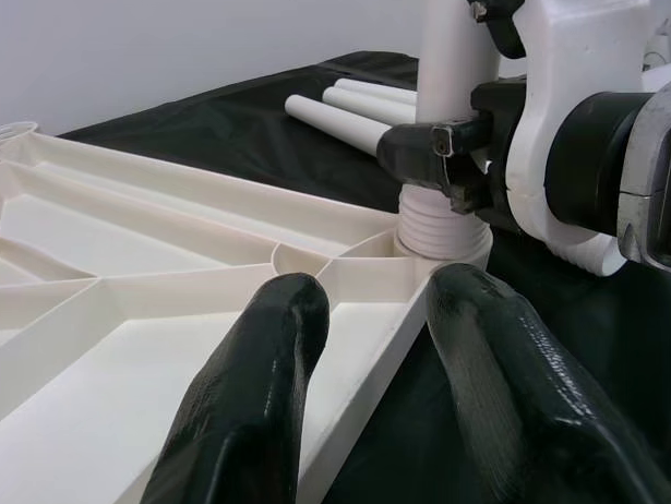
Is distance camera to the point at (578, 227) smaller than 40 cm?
Yes.
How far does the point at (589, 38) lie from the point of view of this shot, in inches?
5.4 in.
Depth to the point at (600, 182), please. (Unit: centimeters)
Looks like 12.9 cm.
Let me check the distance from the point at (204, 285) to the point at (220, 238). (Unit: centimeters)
Straight line: 5.9 cm.
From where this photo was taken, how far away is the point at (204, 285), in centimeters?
Depth: 21.6 cm.
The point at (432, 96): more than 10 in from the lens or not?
No.
